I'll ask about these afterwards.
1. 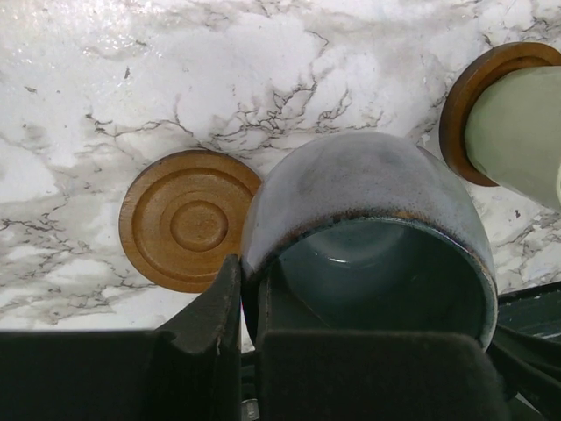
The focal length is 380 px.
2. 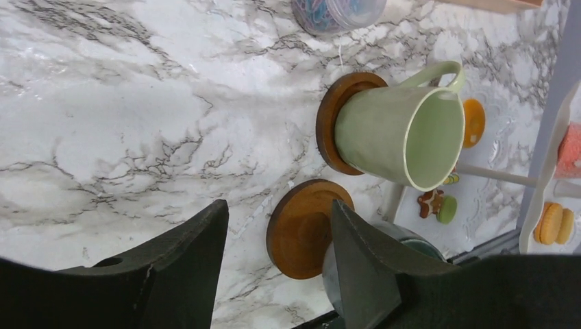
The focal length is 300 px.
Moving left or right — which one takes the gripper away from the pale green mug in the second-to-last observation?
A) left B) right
A) left
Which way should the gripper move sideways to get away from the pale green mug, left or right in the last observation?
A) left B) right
A) left
